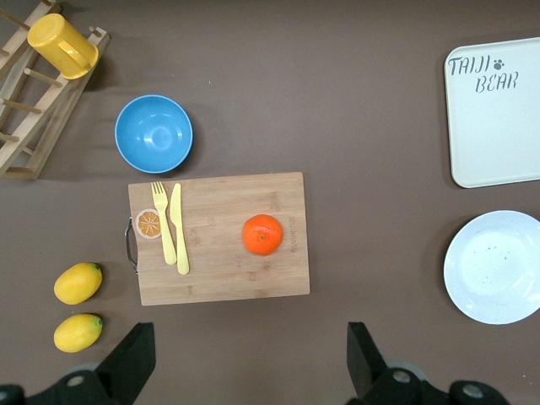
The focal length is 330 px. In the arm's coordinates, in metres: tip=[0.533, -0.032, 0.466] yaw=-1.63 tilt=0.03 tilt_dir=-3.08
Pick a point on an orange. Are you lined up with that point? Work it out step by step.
Orange: pixel (263, 229)
Going straight down, the gripper lands at: (266, 209)
Error right in the image: about -0.004 m
Error up in the image: about -0.027 m
Image right, in the arm's axes = (cos(yaw), sin(yaw)) = (cos(-1.63), sin(-1.63)) = (-0.059, -0.998)
Image up, in the arm's axes = (-sin(yaw), cos(yaw)) = (0.998, -0.059)
Move = error right * image right + error up * image up = -0.004 * (-0.059, -0.998) + (-0.027) * (0.998, -0.059) = (-0.027, 0.006) m
Goal = tip + move = (0.533, -0.032) + (-0.027, 0.006) = (0.506, -0.026) m
Length of the move = sqrt((-0.027)^2 + 0.006^2) = 0.028 m
Lined up (within 0.02 m)? 0.028 >= 0.02, so no
